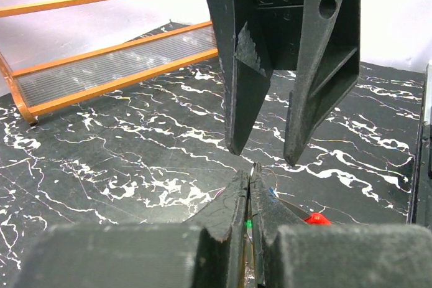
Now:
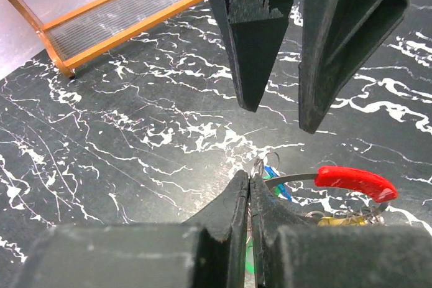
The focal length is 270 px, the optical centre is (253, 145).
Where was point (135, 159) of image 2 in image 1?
[92, 211]
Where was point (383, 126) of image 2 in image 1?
[335, 191]
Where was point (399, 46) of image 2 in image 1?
[346, 124]
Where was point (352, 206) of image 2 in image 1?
hidden
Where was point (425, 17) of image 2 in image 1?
[365, 104]
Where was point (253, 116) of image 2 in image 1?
[218, 175]
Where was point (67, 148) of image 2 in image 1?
[13, 196]
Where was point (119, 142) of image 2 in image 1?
[76, 193]
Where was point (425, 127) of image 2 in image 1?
[369, 193]
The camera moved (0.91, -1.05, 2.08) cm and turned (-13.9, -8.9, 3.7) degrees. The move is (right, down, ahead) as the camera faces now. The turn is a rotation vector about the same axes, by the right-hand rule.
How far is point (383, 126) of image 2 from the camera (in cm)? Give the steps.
Same point in image 1: (335, 191)
Lens distortion: small
With the camera's turn undone = (335, 191) rotated by (13.9, 8.9, -3.7) degrees = (383, 119)
Parallax in y = 119 - 126 = -7 px, too small to triangulate
Depth by eye ≈ 30.3 cm
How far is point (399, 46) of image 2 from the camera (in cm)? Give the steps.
Same point in image 1: (346, 124)
Lens distortion: small
With the camera's turn undone = (346, 124) rotated by (13.9, 8.9, -3.7) degrees = (399, 43)
Parallax in y = 43 - 46 = -3 px, too small to triangulate
Depth by eye ≈ 37.1 cm
